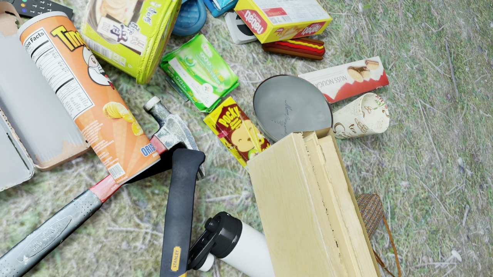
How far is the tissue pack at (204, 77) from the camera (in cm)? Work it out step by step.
Edge pixels: (166, 54), (213, 109)
True size parallel to the image plane ≈ 12.1 cm
Size in pixels = √((213 − 166)² + (109 − 54)²) = 72 px
Focal length ≈ 350 px
Depth = focal length × true size ÷ size in pixels = 350 × 12.1 ÷ 72 = 58.8 cm
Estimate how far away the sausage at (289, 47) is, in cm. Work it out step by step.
Edge pixels: (262, 44), (323, 54)
True size parallel to the image plane ≈ 12.6 cm
Size in pixels = √((323 − 262)² + (54 − 44)²) = 62 px
Depth = focal length × true size ÷ size in pixels = 350 × 12.6 ÷ 62 = 71.1 cm
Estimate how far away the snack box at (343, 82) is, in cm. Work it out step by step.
Edge pixels: (300, 77), (380, 58)
True size parallel to the image plane ≈ 17.7 cm
Size in pixels = √((380 − 300)² + (77 − 58)²) = 82 px
Depth = focal length × true size ÷ size in pixels = 350 × 17.7 ÷ 82 = 75.5 cm
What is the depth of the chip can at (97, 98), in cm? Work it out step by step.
Edge pixels: (35, 16), (140, 173)
True size parallel to the image plane ≈ 23.3 cm
Size in pixels = √((140 − 35)² + (173 − 16)²) = 189 px
Depth = focal length × true size ÷ size in pixels = 350 × 23.3 ÷ 189 = 43.1 cm
